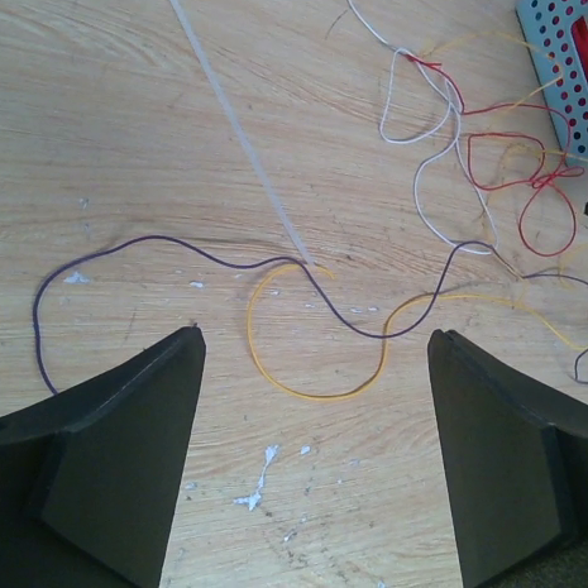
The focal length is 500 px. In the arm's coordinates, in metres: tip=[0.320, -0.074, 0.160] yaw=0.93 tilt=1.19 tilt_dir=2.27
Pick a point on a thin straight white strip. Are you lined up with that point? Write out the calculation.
Thin straight white strip: pixel (305, 253)
Where the gripper would land if lowered vertically: (166, 376)
Error right in the picture ~ 0.088 m
Error up in the picture ~ 0.087 m
Picture right, in the arm's axes = (cos(yaw), sin(yaw)) = (cos(0.93), sin(0.93)) = (0.598, 0.802)
Picture up, in the arm's axes = (-sin(yaw), cos(yaw)) = (-0.802, 0.598)
Move = error right * picture right + error up * picture up = 0.088 * (0.598, 0.802) + 0.087 * (-0.802, 0.598) = (-0.017, 0.123) m
Goal = tip + move = (0.320, -0.074) + (-0.017, 0.123) = (0.303, 0.049) m
Length of the move = sqrt((-0.017)**2 + 0.123**2) = 0.124 m
Lined up (within 0.02 m)? 0.124 >= 0.02, so no
